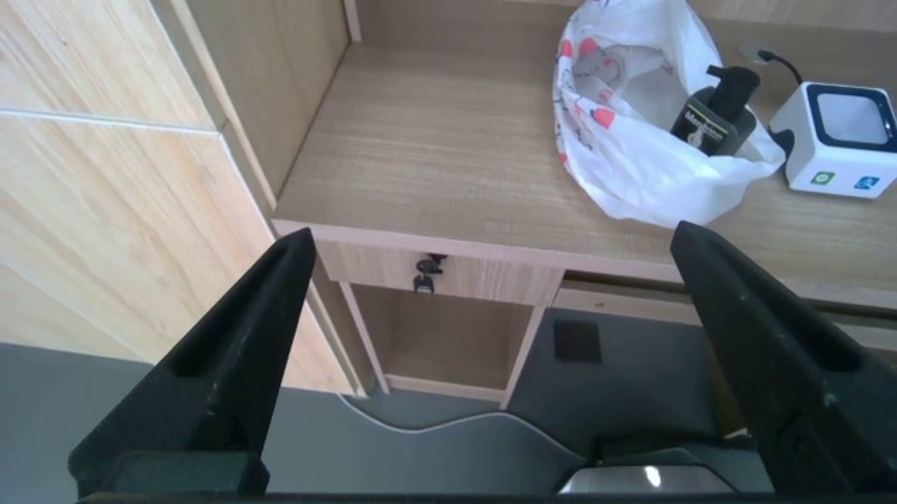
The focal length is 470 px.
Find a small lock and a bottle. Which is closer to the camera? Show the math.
Small lock: at (425, 286), depth ≈ 53.6 cm
Bottle: at (715, 125), depth ≈ 43.8 cm
Depths: 43.8 < 53.6
Answer: bottle
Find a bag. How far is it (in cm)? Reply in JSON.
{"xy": [637, 51], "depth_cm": 61.1}
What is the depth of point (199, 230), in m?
0.516
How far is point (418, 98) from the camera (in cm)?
58.5
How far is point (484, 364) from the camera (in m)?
0.996
